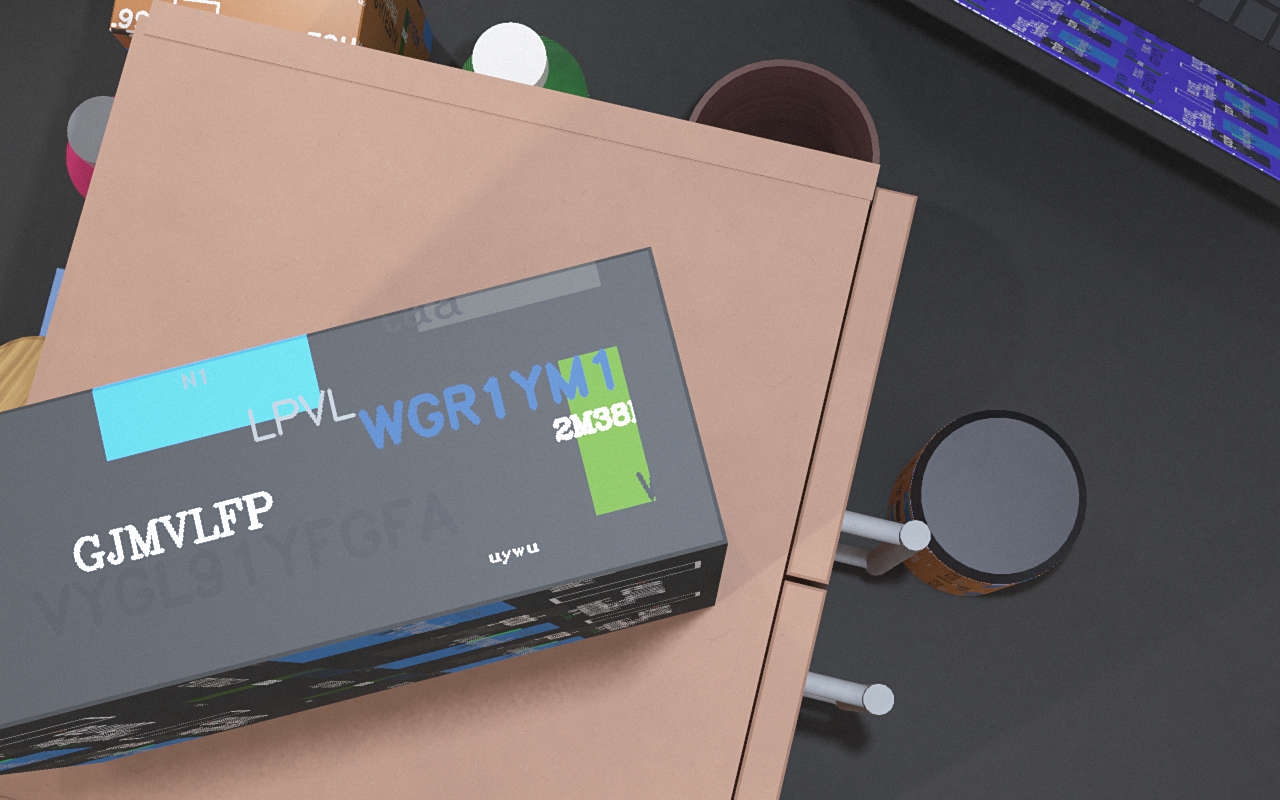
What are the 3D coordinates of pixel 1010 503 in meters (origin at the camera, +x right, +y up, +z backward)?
(0.155, -0.043, -0.830)

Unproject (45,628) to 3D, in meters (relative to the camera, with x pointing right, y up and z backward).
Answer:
(-0.110, -0.042, -0.365)

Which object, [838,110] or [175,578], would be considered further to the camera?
[838,110]

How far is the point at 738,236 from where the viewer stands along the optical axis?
658mm

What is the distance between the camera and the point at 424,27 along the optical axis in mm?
954

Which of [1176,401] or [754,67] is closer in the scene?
[754,67]

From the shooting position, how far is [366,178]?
664 mm

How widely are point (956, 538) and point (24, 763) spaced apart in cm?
43.1

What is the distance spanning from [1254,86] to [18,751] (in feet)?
2.31

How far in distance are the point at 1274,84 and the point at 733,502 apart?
453mm

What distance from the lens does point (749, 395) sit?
25.59 inches

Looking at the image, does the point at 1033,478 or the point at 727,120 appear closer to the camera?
the point at 1033,478

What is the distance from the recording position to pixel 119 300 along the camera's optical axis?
0.66 metres

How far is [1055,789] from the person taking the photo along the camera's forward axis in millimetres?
920

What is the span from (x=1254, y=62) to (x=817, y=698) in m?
0.38

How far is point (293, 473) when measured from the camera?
1.208 feet

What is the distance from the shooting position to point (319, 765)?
2.089ft

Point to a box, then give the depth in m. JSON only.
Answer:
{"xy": [348, 514], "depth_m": 0.367}
